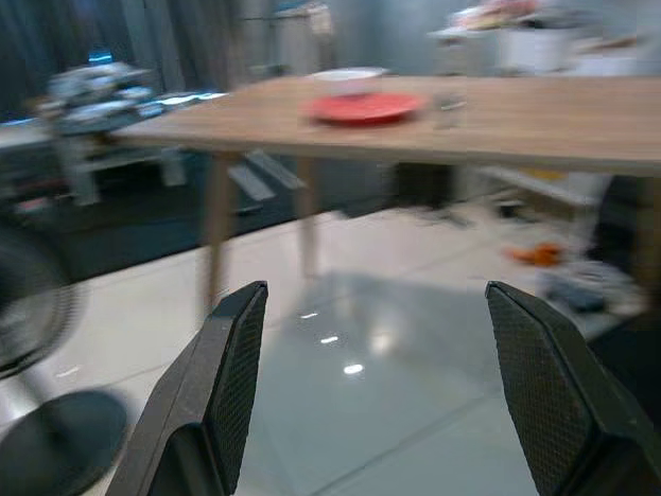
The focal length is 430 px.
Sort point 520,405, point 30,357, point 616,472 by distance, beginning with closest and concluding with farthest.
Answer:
point 616,472 < point 520,405 < point 30,357

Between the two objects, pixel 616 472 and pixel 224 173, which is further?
pixel 224 173

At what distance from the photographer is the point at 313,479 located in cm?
85.1

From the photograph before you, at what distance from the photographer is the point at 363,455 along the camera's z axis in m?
0.892

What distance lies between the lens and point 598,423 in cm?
6.5

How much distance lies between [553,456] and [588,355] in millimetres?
19

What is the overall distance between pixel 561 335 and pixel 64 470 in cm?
106.6

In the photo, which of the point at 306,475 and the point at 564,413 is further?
the point at 306,475

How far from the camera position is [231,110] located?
2.695ft

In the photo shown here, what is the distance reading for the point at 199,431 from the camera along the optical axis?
0.065m

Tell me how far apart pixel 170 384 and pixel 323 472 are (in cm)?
89.2

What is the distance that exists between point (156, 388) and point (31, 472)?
105.1cm

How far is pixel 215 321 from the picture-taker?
89 millimetres

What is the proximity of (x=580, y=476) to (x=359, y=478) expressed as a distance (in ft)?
2.899

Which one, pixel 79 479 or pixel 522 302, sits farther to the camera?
pixel 79 479

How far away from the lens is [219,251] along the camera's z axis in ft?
2.793

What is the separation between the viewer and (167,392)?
0.076m

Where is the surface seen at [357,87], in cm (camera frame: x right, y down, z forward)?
(4.9, -29.8, 79.7)

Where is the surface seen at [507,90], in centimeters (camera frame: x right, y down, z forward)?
(34.8, -30.9, 84.1)

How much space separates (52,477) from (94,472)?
0.266 feet

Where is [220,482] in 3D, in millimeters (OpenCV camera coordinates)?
(-18, 39, 72)

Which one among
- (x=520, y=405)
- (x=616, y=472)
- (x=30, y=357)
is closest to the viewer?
(x=616, y=472)

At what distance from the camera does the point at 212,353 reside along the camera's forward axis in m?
0.079
